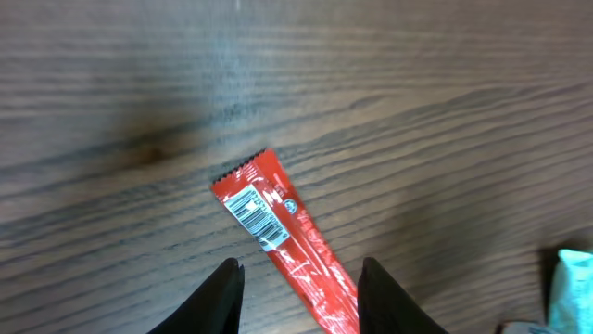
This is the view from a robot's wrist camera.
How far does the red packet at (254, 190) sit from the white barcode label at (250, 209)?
around 0.9 cm
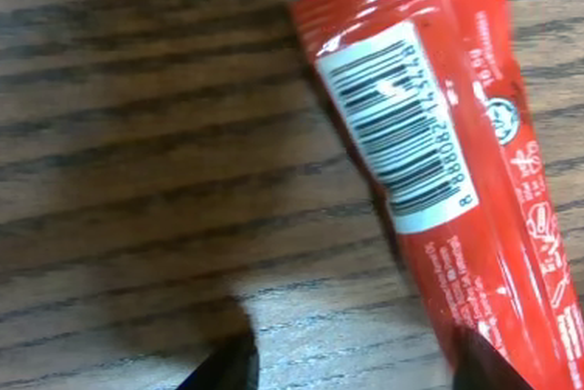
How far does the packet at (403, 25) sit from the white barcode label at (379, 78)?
around 0.9 cm
